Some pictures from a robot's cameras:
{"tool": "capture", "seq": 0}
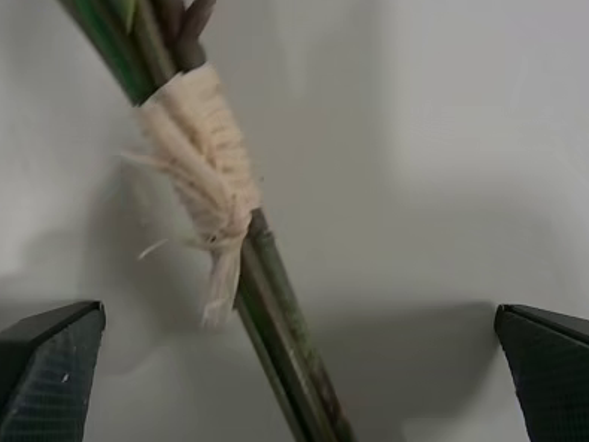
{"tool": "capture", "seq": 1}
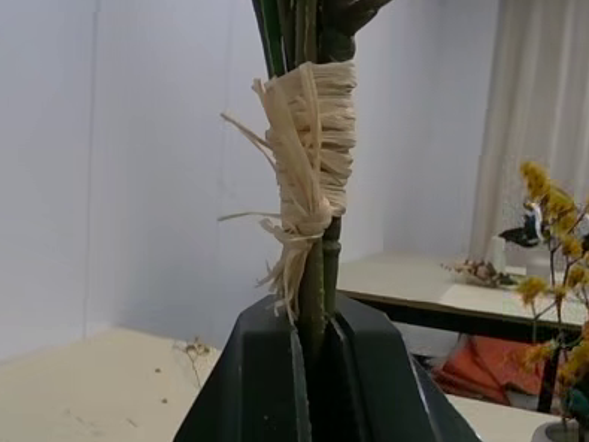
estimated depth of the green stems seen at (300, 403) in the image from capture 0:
8.9 centimeters
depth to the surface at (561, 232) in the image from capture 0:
10.6 centimeters
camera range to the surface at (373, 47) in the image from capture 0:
10.3 centimeters
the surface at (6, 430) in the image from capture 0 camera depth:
6.1 centimeters
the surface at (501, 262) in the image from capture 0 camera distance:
10.5 centimeters
